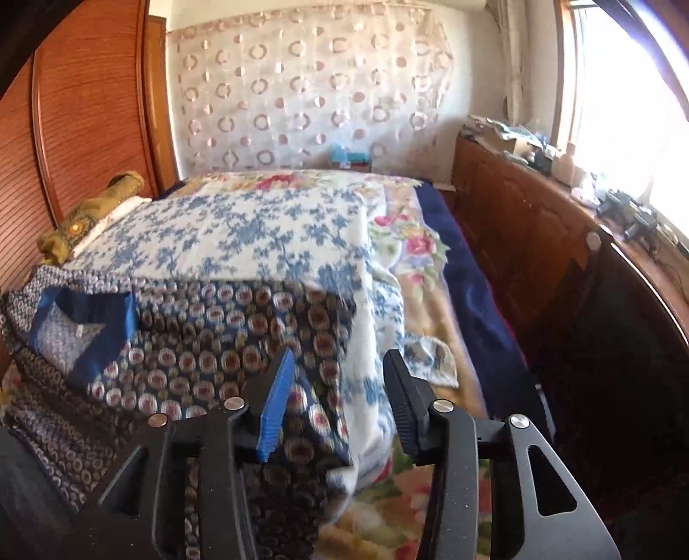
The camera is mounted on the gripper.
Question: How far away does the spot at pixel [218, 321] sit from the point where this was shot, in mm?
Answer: It's about 194 millimetres away.

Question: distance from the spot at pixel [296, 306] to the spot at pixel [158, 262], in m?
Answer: Somewhere around 0.238 metres.

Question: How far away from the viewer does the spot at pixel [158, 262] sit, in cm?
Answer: Close to 30.4 centimetres.

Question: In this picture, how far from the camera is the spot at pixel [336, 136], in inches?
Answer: I'd say 72.4 inches.

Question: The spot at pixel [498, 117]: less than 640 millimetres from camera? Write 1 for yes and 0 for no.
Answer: 0

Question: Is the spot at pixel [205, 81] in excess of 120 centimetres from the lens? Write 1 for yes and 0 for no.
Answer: 1

